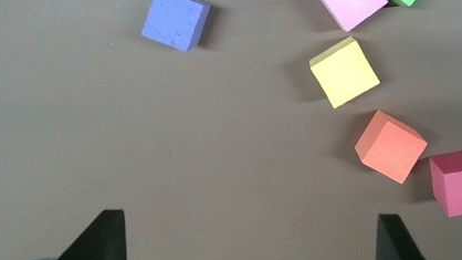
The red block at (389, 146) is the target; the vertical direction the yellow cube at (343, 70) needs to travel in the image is down.
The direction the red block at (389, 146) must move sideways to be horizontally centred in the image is left.
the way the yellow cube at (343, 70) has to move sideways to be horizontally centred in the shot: left.
